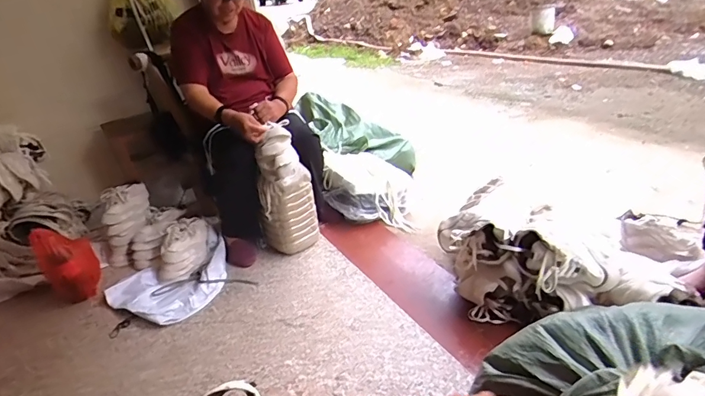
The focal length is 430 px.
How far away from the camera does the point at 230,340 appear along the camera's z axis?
1212 millimetres

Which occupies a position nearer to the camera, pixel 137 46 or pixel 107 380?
pixel 107 380

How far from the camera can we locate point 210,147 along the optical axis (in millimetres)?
1536

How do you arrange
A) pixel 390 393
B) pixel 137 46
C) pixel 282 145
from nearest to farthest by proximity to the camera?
1. pixel 390 393
2. pixel 282 145
3. pixel 137 46

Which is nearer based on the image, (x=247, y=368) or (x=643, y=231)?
(x=247, y=368)

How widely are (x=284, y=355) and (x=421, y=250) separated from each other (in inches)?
25.42

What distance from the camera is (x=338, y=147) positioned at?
1924 millimetres

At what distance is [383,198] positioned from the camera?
170.7 cm

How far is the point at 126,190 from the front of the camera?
64.40 inches

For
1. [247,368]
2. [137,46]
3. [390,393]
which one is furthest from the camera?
[137,46]

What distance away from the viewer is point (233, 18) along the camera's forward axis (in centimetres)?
152.6

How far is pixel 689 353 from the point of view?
2.139ft

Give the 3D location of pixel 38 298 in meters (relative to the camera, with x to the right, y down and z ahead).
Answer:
(-1.071, 0.342, 1.462)

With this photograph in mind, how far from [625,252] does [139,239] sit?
1.77 m

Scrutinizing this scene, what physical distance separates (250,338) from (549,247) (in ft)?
2.74

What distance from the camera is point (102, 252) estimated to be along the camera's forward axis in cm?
163.0

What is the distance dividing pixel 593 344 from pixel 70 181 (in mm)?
2281

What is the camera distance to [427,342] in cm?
113.3

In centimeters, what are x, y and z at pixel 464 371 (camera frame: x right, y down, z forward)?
(27.2, 42.3, 103.4)

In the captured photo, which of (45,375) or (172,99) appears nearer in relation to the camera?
(45,375)

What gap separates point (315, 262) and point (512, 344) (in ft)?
2.76

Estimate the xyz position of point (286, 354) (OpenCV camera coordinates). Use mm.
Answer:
(-176, 420, 1145)

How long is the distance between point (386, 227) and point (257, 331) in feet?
2.15
